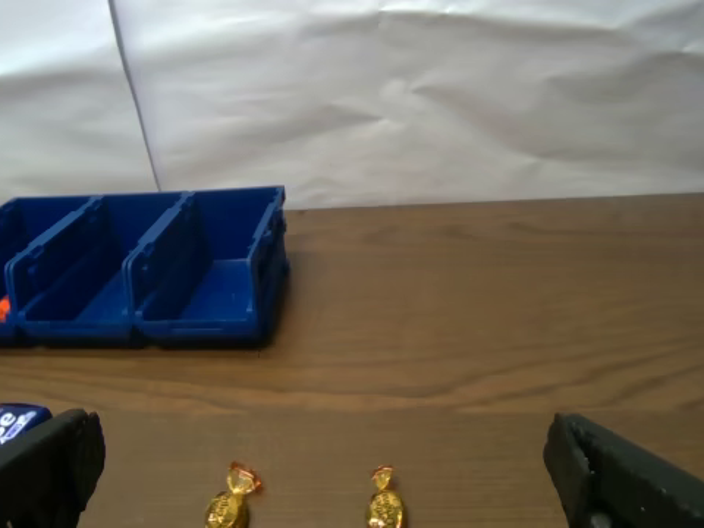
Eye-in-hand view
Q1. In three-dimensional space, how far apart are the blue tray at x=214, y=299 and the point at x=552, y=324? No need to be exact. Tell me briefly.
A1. From the blue tray at x=214, y=299 to the point at x=552, y=324 it is 29 centimeters.

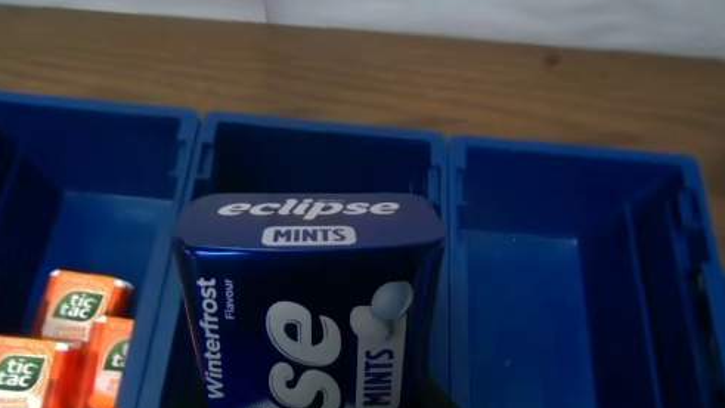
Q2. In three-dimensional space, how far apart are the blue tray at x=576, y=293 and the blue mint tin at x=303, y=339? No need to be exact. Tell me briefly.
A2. From the blue tray at x=576, y=293 to the blue mint tin at x=303, y=339 it is 23 centimeters.

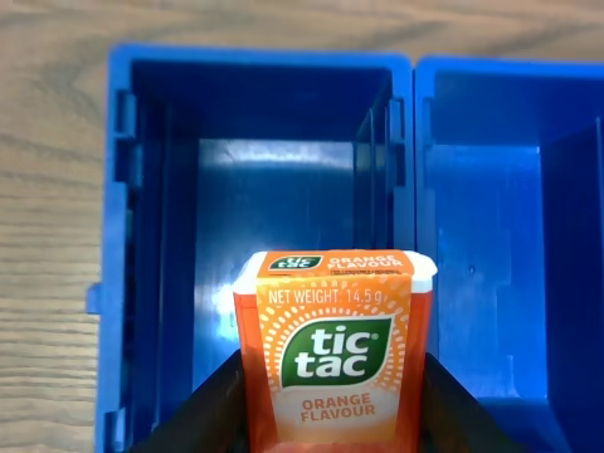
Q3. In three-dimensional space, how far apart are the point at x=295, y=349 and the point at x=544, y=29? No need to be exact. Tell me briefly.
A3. From the point at x=295, y=349 to the point at x=544, y=29 it is 24 centimeters.

